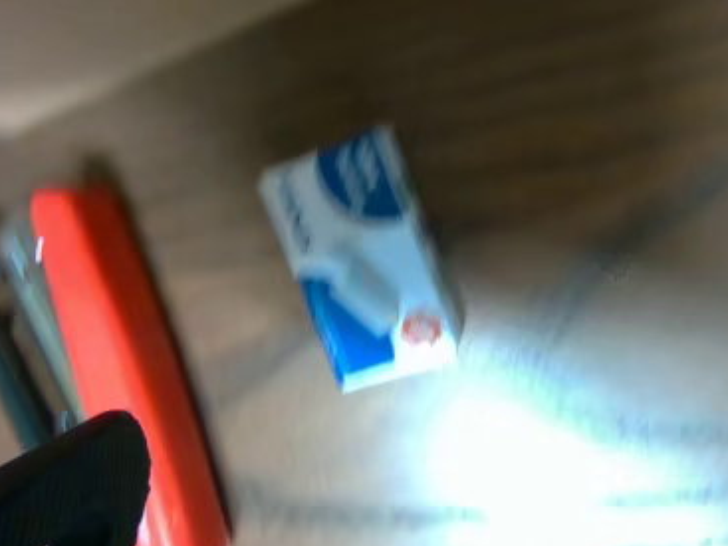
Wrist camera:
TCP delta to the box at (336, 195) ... 26 millimetres left, 18 millimetres up, 61 millimetres forward.
